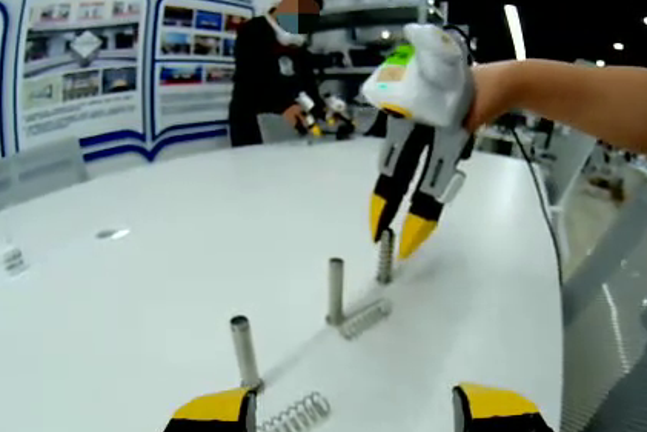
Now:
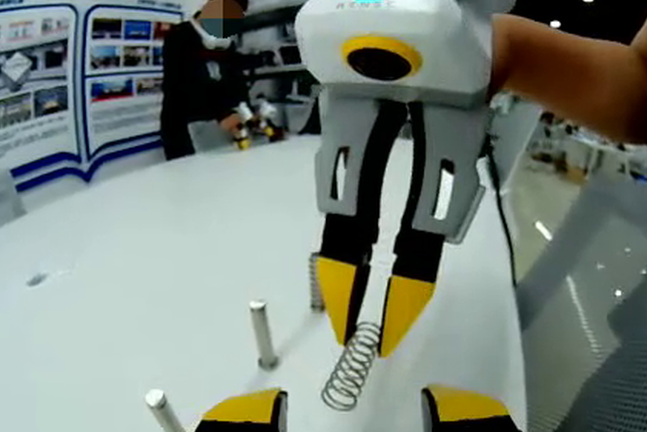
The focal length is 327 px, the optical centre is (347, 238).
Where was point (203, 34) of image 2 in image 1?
[278, 30]
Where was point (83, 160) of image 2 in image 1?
[148, 140]
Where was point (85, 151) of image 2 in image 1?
[150, 131]
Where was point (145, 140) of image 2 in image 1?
[212, 127]
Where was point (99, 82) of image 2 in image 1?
[168, 67]
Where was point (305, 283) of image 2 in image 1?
[373, 257]
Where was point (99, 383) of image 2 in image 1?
[166, 324]
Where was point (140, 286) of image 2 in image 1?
[212, 249]
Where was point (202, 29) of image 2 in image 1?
[276, 25]
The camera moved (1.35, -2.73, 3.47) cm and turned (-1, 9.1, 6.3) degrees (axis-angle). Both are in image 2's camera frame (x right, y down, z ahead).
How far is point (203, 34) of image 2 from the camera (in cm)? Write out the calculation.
In image 1: (278, 30)
Lens distortion: too large to triangulate
Estimated depth ≈ 117.0 cm
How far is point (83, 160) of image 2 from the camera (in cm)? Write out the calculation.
In image 1: (148, 140)
Lens distortion: too large to triangulate
Estimated depth ≈ 159.5 cm
